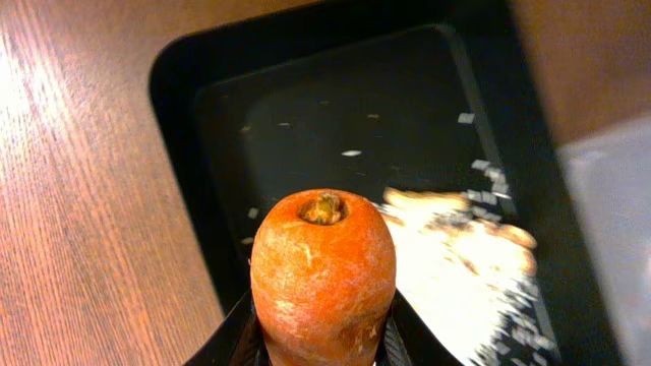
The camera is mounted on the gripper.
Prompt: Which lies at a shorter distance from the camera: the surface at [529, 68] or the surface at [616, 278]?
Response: The surface at [529, 68].

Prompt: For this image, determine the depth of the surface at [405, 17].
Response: 8 in.

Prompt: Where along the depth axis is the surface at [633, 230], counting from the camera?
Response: Around 9 in.

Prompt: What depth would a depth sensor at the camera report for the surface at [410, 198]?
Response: Maybe 8 in.

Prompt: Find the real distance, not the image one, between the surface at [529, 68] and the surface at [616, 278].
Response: Straight line: 6 in.

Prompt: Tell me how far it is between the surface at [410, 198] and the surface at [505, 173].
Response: About 3 in apart.

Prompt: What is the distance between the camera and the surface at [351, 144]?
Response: Somewhere near 8 in.

